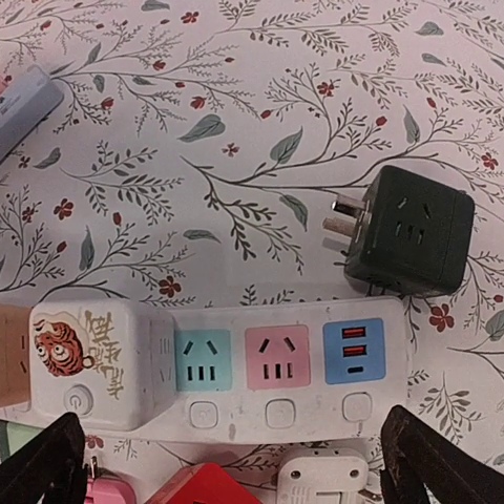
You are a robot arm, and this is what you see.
> Suppose a robot drags the pink plug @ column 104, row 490 a little to the left. Relative to the image, is that away from the centre or toward the centre?
Away from the centre.
> If this photo were cut into a left photo and a right photo, which one, right or left, would the pink plug mostly be missing from?
Right.
